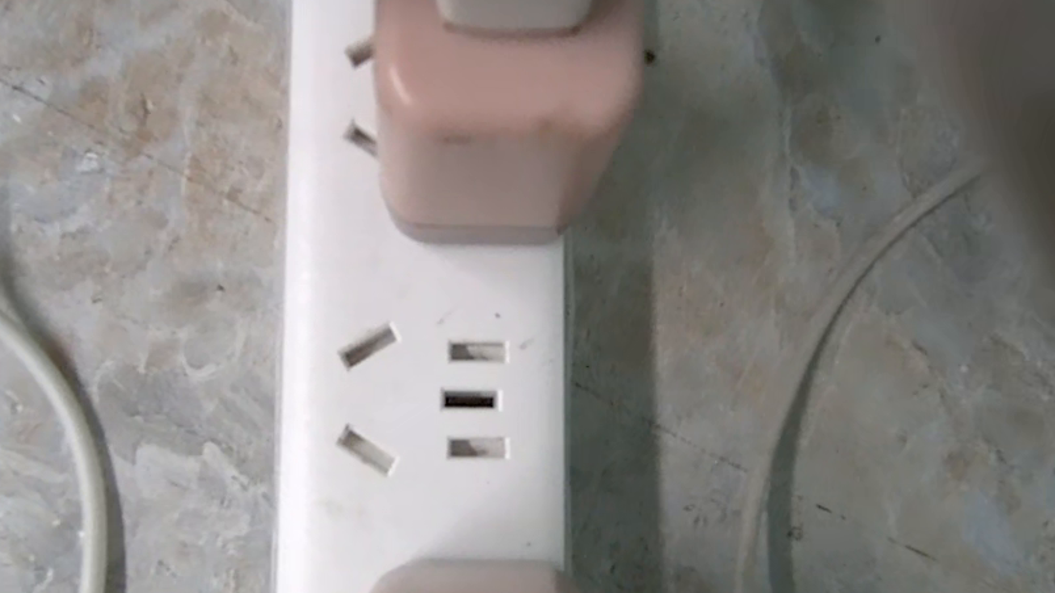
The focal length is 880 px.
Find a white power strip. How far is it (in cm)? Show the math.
Pixel: (421, 378)
Edge pixels: (284, 302), (564, 308)
Size in the image = √((564 − 284)² + (308 − 302)²) = 280 px
Actual size ≈ 3.6 cm
Distance from the camera = focal length × actual size ÷ size in the image = 880 × 3.6 ÷ 280 = 11.3 cm
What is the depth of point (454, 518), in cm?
10.9
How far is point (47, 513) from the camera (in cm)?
14.5
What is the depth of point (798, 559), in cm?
14.8
